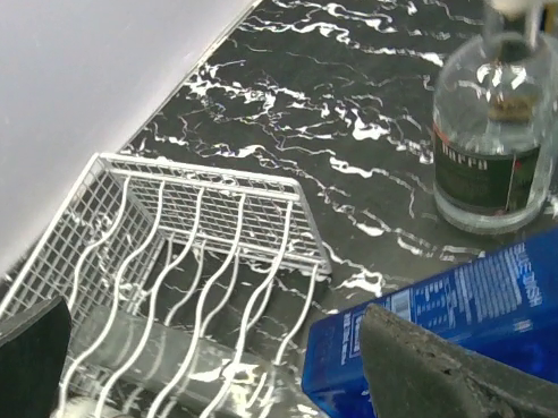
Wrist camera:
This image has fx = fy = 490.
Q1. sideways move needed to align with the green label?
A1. Right: 21.1cm.

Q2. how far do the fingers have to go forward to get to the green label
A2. 20.1cm.

